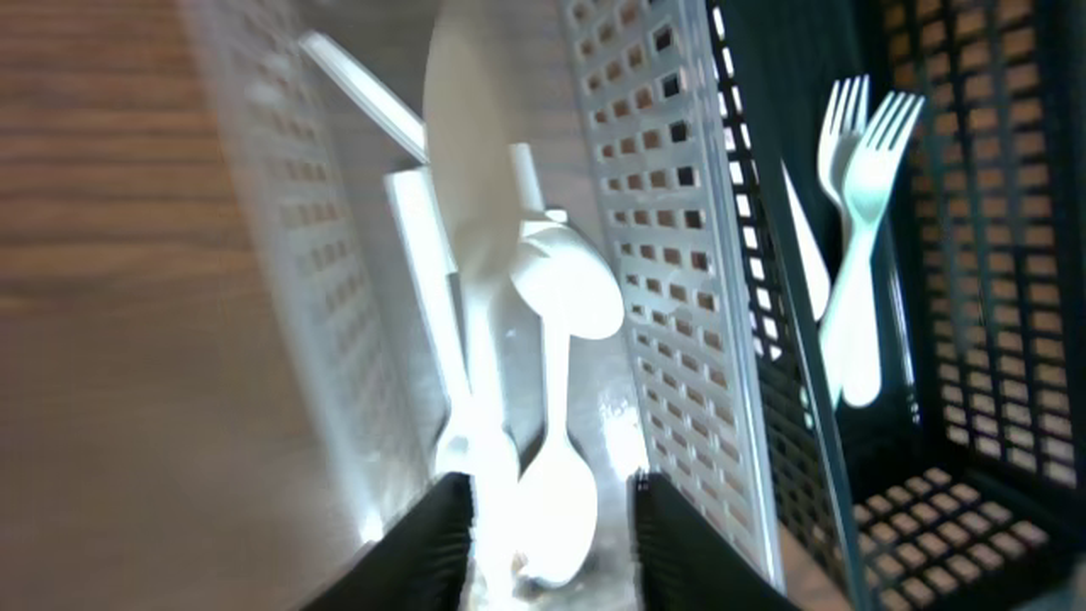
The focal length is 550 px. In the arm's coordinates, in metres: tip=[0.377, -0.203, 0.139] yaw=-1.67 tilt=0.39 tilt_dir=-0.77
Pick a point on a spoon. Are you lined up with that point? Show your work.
Spoon: at (564, 279)
Going straight down, the gripper lands at: (459, 331)
Error right in the image ≈ 0.042 m
Error up in the image ≈ 0.024 m
Image right, in the arm's axes = (cos(yaw), sin(yaw)) = (cos(-1.67), sin(-1.67)) = (-0.099, -0.995)
Image up, in the arm's axes = (-sin(yaw), cos(yaw)) = (0.995, -0.099)
Move = error right × image right + error up × image up = 0.042 × (-0.099, -0.995) + 0.024 × (0.995, -0.099) = (0.020, -0.044) m
Target = tip + move = (0.377, -0.203) + (0.020, -0.044) = (0.397, -0.247) m
Distance to move = √(0.020² + (-0.044)²) = 0.048 m
Lined up (within 0.02 m)? 0.048 ≥ 0.02, so no
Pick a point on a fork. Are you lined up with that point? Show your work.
Fork: at (879, 150)
Going straight down, the gripper lands at: (459, 331)
Error right in the image ≈ 0.183 m
Error up in the image ≈ 0.081 m
Image right, in the arm's axes = (cos(yaw), sin(yaw)) = (cos(-1.67), sin(-1.67)) = (-0.099, -0.995)
Image up, in the arm's axes = (-sin(yaw), cos(yaw)) = (0.995, -0.099)
Move = error right × image right + error up × image up = 0.183 × (-0.099, -0.995) + 0.081 × (0.995, -0.099) = (0.062, -0.190) m
Target = tip + move = (0.377, -0.203) + (0.062, -0.190) = (0.439, -0.393) m
Distance to move = √(0.062² + (-0.190)²) = 0.200 m
Lined up (within 0.02 m)? 0.200 ≥ 0.02, so no
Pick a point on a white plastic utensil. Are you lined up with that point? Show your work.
White plastic utensil: at (845, 109)
Going straight down, the gripper lands at: (459, 331)
Error right in the image ≈ 0.174 m
Error up in the image ≈ 0.100 m
Image right, in the arm's axes = (cos(yaw), sin(yaw)) = (cos(-1.67), sin(-1.67)) = (-0.099, -0.995)
Image up, in the arm's axes = (-sin(yaw), cos(yaw)) = (0.995, -0.099)
Move = error right × image right + error up × image up = 0.174 × (-0.099, -0.995) + 0.100 × (0.995, -0.099) = (0.082, -0.183) m
Target = tip + move = (0.377, -0.203) + (0.082, -0.183) = (0.459, -0.386) m
Distance to move = √(0.082² + (-0.183)²) = 0.201 m
Lined up (within 0.02 m)? 0.201 ≥ 0.02, so no
